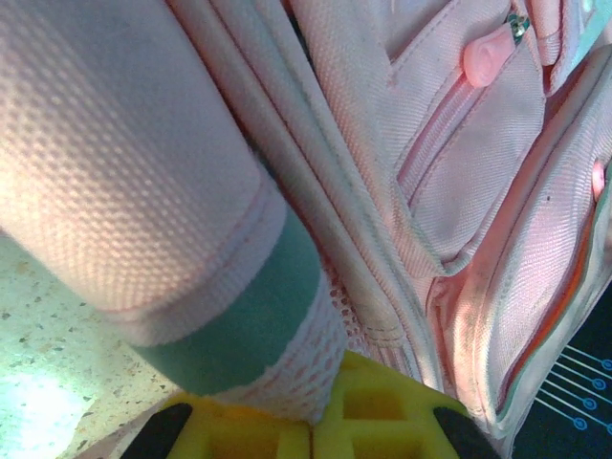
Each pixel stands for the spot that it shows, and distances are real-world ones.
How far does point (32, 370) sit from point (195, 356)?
0.12 metres

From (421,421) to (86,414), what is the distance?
0.15m

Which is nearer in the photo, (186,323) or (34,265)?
(186,323)

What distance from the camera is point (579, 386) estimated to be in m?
0.63

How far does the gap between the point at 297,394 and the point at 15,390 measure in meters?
0.13

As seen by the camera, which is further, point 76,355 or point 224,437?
point 76,355

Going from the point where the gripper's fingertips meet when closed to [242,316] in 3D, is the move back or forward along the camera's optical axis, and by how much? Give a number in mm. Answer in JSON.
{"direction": "back", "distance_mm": 40}

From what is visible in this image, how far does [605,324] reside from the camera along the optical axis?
64.9 cm

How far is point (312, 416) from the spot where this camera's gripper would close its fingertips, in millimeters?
35

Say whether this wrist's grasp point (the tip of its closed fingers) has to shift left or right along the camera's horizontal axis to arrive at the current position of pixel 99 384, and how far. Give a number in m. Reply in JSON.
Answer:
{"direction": "left", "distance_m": 0.085}

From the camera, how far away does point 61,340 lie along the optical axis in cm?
13.5

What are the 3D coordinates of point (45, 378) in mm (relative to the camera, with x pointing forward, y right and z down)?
(135, -96, 55)

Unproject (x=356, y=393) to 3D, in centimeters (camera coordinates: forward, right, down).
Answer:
(6.9, 0.9, 3.1)

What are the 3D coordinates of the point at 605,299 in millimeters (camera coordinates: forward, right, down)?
(666, 542, 128)

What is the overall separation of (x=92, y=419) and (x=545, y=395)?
74.2 centimetres

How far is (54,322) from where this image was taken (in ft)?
0.43

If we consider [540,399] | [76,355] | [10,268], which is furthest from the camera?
[540,399]

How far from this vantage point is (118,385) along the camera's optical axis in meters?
0.15

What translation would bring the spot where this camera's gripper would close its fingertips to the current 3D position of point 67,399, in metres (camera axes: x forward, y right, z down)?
(0.049, -0.094, 0.032)

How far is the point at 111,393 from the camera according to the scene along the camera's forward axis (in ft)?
0.50

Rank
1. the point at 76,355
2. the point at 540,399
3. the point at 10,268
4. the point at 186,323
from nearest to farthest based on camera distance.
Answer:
the point at 186,323
the point at 10,268
the point at 76,355
the point at 540,399

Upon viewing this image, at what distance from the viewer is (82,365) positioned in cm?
14.2

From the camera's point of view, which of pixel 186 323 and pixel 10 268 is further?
pixel 10 268

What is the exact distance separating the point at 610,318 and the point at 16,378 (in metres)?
0.83

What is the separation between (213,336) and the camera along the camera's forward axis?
53 millimetres

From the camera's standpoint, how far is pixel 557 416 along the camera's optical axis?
24.64 inches

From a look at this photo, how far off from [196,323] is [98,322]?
11.2cm
